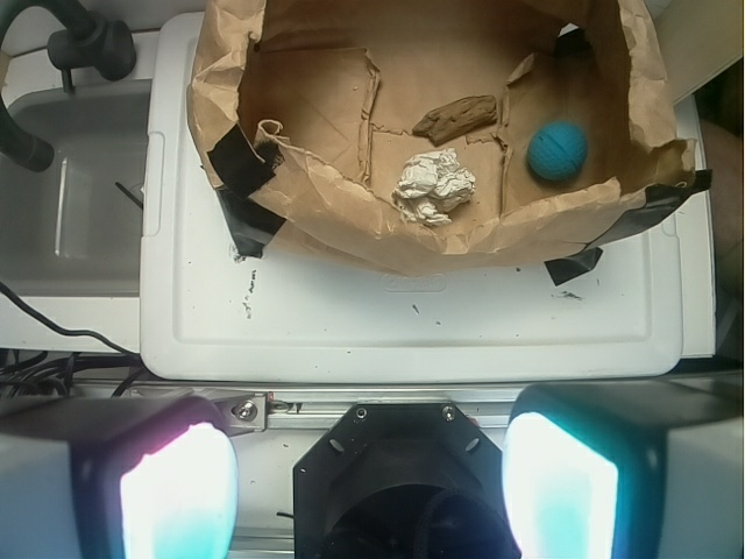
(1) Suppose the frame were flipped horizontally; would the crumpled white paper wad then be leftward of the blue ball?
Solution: No.
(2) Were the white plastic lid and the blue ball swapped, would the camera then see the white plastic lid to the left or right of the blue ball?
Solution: Right.
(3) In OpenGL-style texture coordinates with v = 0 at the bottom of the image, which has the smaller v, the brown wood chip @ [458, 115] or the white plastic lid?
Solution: The white plastic lid.
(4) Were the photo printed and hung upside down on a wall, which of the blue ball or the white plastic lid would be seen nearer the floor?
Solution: The blue ball.
